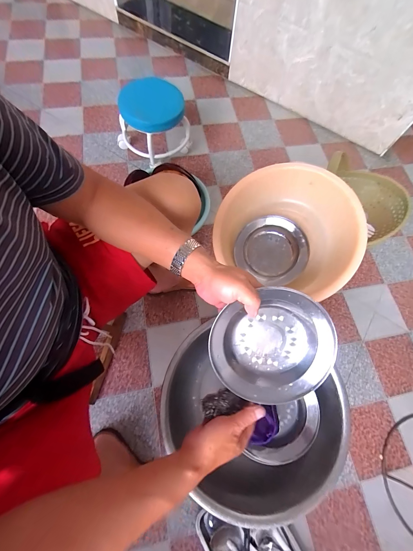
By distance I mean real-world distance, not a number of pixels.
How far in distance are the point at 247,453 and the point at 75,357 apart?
388 mm

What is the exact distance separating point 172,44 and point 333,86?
923 mm

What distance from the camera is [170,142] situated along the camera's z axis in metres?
1.166

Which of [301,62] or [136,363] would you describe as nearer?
[136,363]

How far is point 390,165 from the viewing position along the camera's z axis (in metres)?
1.110

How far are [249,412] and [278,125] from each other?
1417 mm

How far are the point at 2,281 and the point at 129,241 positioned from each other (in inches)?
6.65

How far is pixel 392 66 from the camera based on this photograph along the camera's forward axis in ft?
2.867

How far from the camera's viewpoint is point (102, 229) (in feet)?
1.235

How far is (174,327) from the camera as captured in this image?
81.3 centimetres

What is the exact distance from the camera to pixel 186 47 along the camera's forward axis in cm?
127.3

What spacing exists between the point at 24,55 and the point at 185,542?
223.5 cm

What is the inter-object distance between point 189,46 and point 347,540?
7.017 feet

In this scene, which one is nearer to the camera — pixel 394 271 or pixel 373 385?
pixel 373 385

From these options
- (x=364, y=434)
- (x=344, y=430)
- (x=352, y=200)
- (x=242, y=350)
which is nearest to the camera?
(x=242, y=350)

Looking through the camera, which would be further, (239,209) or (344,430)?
(239,209)

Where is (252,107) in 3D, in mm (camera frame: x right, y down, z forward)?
(247, -900, 1263)

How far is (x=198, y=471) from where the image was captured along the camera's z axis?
328mm

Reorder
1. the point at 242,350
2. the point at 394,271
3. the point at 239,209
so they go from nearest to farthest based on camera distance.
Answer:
1. the point at 242,350
2. the point at 239,209
3. the point at 394,271

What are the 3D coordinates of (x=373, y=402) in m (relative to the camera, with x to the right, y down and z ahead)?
(0.546, 0.417, 0.770)

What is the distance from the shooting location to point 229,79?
1257 mm

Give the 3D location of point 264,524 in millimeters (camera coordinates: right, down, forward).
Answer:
(103, 440, 416)

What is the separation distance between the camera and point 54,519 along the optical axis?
0.251m
